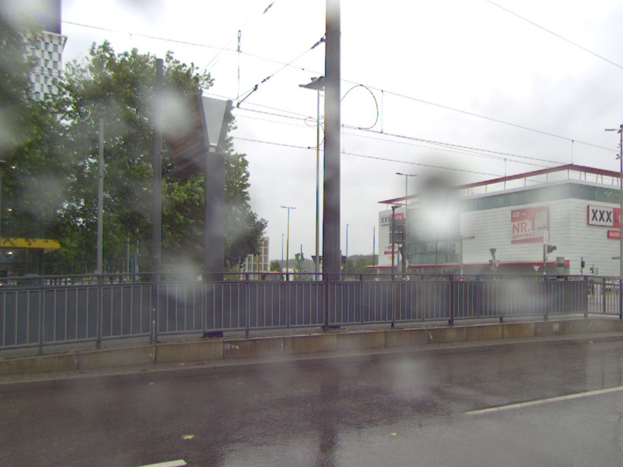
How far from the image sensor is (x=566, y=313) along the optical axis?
40.4ft

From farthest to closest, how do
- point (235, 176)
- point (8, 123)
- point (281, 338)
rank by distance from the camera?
point (235, 176) → point (8, 123) → point (281, 338)

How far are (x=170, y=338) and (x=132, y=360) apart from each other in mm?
582

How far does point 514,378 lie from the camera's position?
11.5 m

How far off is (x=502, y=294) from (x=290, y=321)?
502 centimetres

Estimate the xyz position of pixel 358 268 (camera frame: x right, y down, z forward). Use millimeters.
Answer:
(823, 594, 9599)

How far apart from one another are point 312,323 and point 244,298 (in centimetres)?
158

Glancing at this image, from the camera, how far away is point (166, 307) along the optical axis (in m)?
7.90

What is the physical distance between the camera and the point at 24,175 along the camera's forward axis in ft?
103

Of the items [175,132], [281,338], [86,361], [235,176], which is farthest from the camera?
[235,176]

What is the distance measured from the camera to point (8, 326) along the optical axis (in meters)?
6.87

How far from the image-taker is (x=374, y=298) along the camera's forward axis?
9.73 metres

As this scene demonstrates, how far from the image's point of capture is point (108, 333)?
7507 millimetres

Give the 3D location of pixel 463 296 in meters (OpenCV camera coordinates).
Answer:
(3.00, 1.20, 10.90)

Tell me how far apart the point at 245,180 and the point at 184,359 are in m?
33.4

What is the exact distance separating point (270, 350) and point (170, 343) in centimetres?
154

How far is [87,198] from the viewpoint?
34.7 meters

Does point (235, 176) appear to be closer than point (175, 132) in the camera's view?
No

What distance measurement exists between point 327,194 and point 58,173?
28280mm

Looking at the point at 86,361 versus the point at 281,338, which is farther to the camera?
the point at 281,338

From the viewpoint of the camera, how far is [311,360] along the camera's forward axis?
839 centimetres

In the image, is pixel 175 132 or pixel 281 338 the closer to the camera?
pixel 281 338

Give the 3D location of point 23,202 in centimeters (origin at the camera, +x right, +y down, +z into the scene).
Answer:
(-1662, -172, 3250)
